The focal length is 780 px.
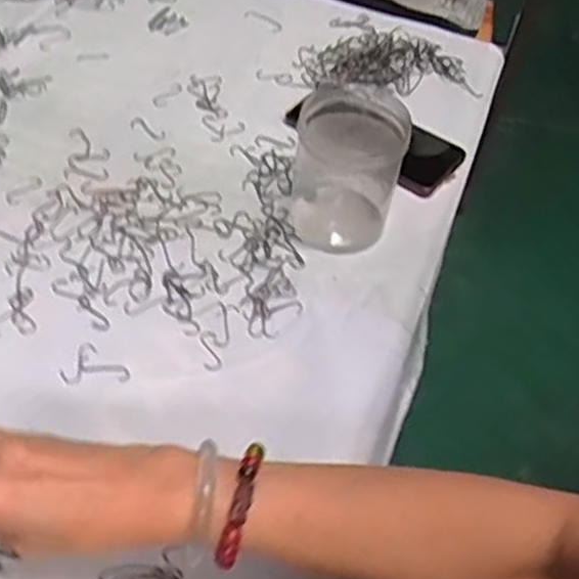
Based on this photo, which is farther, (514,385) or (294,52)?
(514,385)

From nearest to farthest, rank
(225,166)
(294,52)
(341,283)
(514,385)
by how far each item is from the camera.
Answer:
1. (341,283)
2. (225,166)
3. (294,52)
4. (514,385)

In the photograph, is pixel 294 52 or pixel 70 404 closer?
pixel 70 404

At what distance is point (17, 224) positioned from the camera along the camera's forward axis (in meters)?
0.637

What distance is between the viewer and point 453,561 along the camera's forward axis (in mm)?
372

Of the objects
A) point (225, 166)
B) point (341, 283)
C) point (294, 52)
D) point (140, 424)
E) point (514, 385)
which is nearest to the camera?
point (140, 424)

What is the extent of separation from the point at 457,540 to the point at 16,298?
14.98 inches

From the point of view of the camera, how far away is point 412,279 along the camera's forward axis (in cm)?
65.1

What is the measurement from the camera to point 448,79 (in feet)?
2.630

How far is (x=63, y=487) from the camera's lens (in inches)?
15.60

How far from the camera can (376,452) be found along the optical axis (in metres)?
0.548

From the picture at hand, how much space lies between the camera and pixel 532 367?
150.1 cm

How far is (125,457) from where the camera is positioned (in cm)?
41.1

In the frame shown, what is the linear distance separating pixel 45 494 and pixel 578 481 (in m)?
1.212

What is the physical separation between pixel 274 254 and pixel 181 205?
0.095 meters

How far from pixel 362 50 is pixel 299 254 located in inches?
11.54

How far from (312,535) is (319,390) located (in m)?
0.191

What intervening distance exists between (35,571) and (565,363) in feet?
4.006

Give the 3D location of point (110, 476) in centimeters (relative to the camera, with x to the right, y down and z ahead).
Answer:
(-9.1, 9.5, 40.2)

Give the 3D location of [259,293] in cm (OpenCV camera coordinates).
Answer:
(-2.4, 0.3, 61.6)

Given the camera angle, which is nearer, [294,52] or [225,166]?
[225,166]

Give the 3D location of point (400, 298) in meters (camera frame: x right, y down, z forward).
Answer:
(0.090, 0.007, 0.634)

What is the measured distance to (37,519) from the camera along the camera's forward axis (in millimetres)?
393
